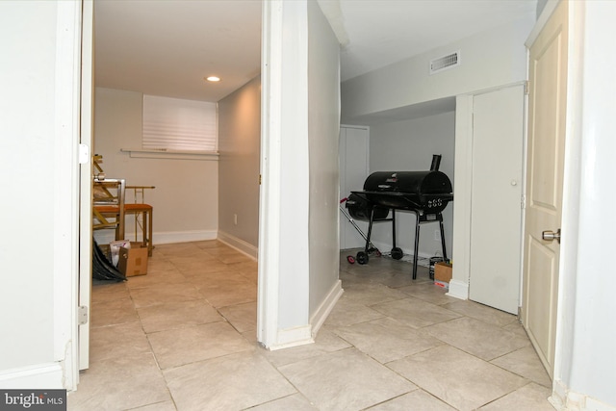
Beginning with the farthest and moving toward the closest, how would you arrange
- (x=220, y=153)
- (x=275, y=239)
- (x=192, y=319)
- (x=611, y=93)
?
(x=220, y=153)
(x=192, y=319)
(x=275, y=239)
(x=611, y=93)

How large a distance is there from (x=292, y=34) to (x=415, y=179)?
2164 mm

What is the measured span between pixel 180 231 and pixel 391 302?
3717 mm

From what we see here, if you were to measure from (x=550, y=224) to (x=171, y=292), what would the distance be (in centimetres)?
284

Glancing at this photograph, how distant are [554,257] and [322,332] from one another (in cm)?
138

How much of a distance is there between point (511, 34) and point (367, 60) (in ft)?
4.49

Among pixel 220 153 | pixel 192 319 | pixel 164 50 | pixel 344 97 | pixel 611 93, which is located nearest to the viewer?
pixel 611 93

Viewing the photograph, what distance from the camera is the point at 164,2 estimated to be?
2623 millimetres

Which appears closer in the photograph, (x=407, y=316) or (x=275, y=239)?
(x=275, y=239)

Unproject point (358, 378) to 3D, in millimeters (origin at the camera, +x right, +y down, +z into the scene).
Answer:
(249, 853, 1851)

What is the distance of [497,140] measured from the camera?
2902 millimetres

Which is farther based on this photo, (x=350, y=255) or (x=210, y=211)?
(x=210, y=211)

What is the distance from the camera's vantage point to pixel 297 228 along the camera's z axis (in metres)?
2.23

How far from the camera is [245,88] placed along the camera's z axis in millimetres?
4758

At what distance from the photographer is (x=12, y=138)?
1.55 m

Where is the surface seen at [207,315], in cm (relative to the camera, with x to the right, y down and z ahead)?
(-73, 79, 271)

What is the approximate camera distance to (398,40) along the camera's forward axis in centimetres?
326

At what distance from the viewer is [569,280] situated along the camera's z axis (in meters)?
1.64

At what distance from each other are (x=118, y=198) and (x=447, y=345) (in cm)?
365

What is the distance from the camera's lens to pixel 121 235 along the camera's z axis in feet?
13.5

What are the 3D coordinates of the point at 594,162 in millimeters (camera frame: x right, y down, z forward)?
(1184, -179, 1554)

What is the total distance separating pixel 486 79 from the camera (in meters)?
2.94

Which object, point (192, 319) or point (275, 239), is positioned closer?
point (275, 239)
